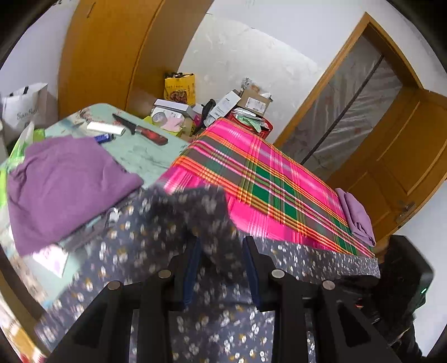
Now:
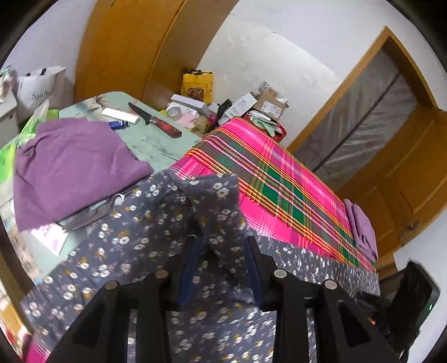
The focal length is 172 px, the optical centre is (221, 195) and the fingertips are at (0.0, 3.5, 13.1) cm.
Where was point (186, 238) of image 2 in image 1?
[181, 248]
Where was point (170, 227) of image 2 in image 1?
[165, 240]
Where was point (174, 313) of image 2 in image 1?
[180, 321]
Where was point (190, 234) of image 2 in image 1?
[185, 244]
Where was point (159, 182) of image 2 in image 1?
[149, 196]
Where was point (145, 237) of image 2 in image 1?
[142, 253]
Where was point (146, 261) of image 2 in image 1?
[146, 275]
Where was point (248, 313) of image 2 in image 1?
[249, 313]
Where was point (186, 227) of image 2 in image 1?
[181, 239]
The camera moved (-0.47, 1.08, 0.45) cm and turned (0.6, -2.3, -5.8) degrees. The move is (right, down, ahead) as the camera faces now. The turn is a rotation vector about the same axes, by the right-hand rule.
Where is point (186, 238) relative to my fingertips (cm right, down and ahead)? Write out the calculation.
In image 1: (181, 248)
Lens distortion: small
Corrected for the turn = (181, 248) rotated by (-0.6, 2.3, 5.8) degrees = (183, 246)
Disparity in y = 246 - 238 = 8 px, too small to triangulate
Depth by eye ≈ 17.5 cm
Right of the camera ≈ -3.8 cm
Down from the camera ≈ 4.5 cm
From the fingertips = (right, down, depth) - fingertips = (-3.8, 4.5, 17.5) - (0.0, 3.5, 13.1) = (-3.8, 1.0, 4.4) cm
Between the fingers? no
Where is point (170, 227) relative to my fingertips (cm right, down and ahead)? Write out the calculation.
In image 1: (165, 240)
Lens distortion: small
Corrected for the turn = (165, 240) rotated by (-0.6, 2.3, 5.8) degrees = (168, 236)
Disparity in y = 236 - 227 = 9 px, too small to triangulate
Depth by eye ≈ 17.1 cm
Right of the camera ≈ -5.3 cm
Down from the camera ≈ 3.3 cm
From the fingertips = (right, down, depth) - fingertips = (-5.3, 3.3, 17.1) - (0.0, 3.5, 13.1) = (-5.3, -0.2, 4.0) cm
Between the fingers? no
